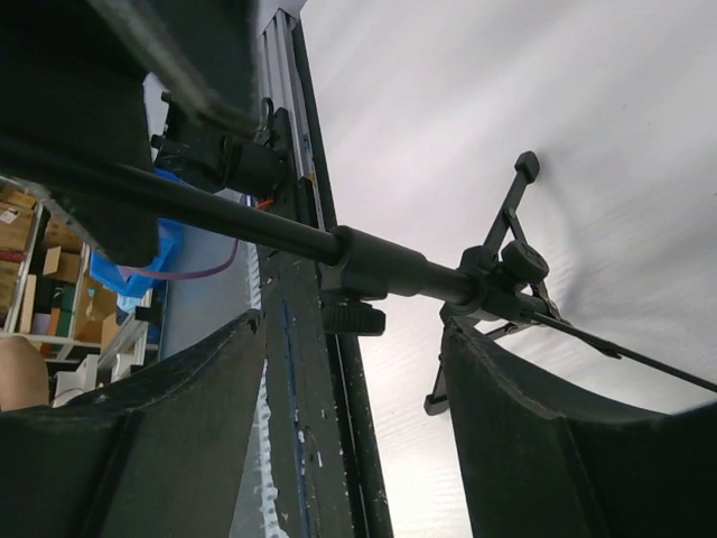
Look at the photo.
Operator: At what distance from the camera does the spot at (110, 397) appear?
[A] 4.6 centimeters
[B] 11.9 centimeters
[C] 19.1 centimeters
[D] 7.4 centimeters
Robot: D
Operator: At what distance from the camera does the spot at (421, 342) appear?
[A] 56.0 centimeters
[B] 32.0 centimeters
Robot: B
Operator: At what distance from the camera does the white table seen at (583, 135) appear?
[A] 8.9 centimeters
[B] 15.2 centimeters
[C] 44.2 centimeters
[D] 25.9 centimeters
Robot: D
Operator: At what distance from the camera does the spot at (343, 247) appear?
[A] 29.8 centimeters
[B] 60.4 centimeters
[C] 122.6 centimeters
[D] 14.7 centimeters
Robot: D
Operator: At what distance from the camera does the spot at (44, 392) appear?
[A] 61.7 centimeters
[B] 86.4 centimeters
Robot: B
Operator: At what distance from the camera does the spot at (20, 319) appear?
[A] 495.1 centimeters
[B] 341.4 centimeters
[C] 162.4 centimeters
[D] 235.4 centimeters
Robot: B
